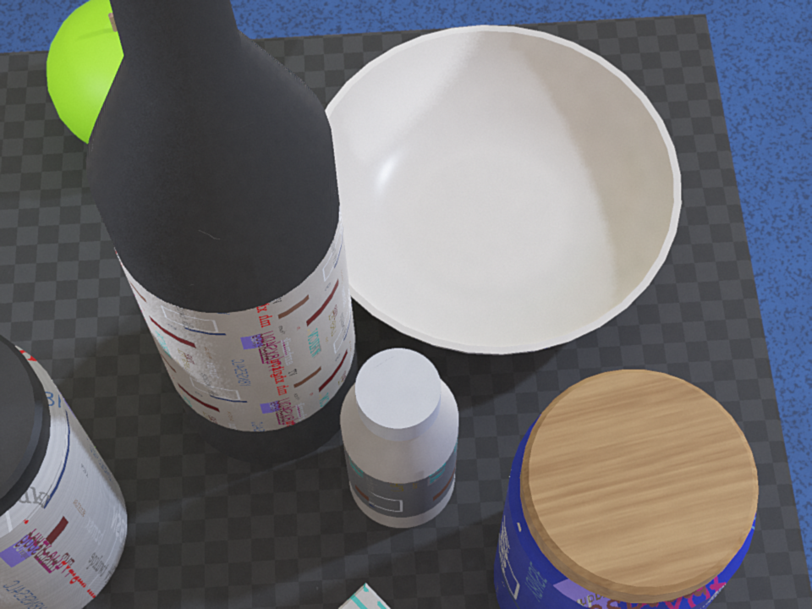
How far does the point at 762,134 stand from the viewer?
5.430 ft

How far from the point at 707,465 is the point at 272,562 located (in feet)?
0.656

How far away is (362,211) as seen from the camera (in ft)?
2.033

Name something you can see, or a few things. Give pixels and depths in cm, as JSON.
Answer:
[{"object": "bottle", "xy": [400, 439], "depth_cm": 49.3}]

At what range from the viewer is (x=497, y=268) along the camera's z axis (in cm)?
61.5

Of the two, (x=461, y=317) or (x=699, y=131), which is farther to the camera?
(x=699, y=131)

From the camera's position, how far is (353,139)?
0.624 metres

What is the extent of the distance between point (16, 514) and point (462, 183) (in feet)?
0.868

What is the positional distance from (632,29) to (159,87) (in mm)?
356

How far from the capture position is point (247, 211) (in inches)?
15.95

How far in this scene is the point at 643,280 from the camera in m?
0.574

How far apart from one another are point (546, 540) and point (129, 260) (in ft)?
0.511

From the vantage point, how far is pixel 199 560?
565 millimetres

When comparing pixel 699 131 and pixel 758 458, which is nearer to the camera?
pixel 758 458

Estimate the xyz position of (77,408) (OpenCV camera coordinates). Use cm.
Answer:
(-13.9, 4.4, 59.4)

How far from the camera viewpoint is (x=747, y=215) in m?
1.609

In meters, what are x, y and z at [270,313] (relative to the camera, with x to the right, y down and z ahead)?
(-0.044, 0.003, 0.454)

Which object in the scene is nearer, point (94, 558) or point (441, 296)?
point (94, 558)
